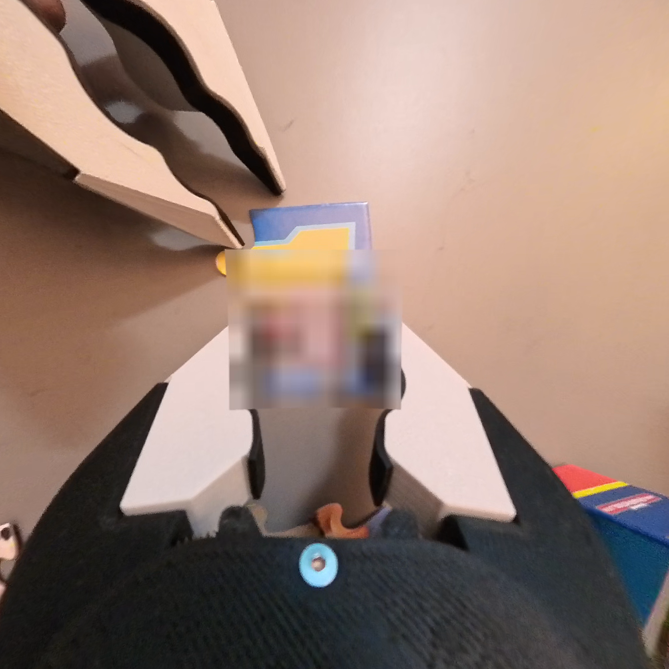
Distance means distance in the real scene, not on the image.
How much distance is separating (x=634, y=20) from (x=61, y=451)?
347 mm

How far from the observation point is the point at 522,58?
0.545 feet

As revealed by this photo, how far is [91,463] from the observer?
0.216 ft

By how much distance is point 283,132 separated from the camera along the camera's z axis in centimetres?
15.7

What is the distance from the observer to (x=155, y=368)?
15.0 centimetres

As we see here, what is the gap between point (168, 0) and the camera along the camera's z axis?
0.098 meters

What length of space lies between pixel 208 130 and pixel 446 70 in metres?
0.119

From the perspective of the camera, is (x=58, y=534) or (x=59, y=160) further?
(x=59, y=160)

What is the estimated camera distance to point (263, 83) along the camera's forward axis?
157mm

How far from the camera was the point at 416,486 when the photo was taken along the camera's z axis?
6.6 centimetres

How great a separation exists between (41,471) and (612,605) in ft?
0.674

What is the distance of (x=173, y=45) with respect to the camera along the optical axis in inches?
4.14

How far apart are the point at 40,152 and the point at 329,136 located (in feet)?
0.379

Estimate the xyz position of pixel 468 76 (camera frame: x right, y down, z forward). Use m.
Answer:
(0.065, -0.125, 0.164)

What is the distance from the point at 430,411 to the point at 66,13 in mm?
236

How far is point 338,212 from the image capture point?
0.158 metres

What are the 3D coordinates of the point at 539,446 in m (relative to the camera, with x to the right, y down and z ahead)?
(0.100, 0.056, 0.162)

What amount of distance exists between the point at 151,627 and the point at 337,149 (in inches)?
6.94

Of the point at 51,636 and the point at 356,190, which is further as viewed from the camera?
the point at 356,190

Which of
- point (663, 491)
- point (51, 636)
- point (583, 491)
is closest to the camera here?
point (51, 636)

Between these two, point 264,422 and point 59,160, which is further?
point 264,422

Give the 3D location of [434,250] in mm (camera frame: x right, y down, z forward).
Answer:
(48, -41, 161)

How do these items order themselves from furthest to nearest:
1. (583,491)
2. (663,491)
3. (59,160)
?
(663,491)
(583,491)
(59,160)
